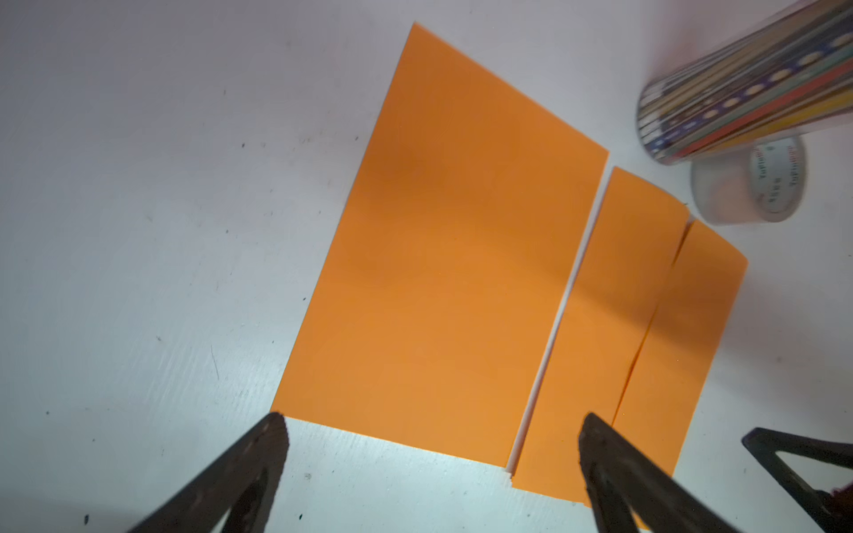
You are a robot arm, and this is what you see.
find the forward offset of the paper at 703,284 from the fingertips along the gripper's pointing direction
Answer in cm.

22.4 cm.

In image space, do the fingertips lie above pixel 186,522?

Yes.

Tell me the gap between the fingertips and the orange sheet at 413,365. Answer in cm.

15.2 cm.

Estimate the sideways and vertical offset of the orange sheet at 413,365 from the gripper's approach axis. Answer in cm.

Left 1.2 cm, then down 9.2 cm.

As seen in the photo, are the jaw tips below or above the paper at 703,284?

Below.

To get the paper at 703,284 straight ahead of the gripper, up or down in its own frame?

Down.

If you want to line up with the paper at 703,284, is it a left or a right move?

Right.

